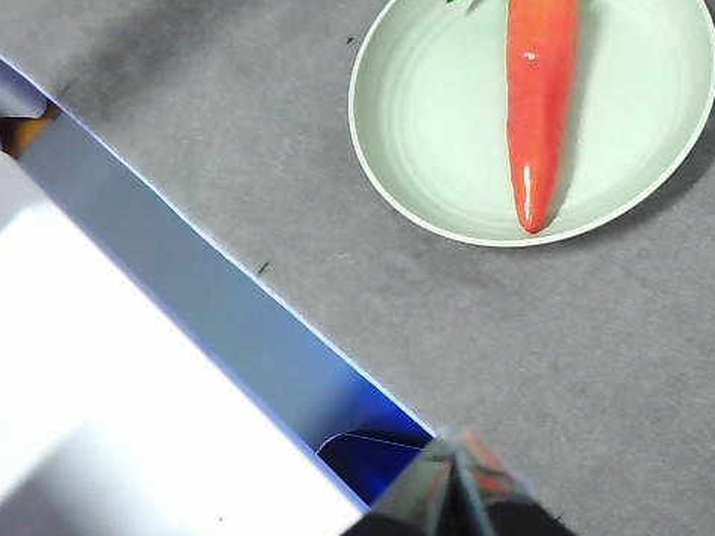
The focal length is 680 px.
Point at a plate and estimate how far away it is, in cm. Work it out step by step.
Location: (428, 83)
Opposite edges: (349, 104), (711, 104)
Apparent size = 711 - 349 = 362 px
True size ≈ 19.5 cm
Distance from the camera = focal length · true size / apparent size = 680 · 19.5 / 362 = 36.6 cm
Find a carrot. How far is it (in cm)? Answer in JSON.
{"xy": [544, 8], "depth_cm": 35.5}
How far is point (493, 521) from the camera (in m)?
0.094
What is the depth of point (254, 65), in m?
0.441
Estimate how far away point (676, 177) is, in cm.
35.5
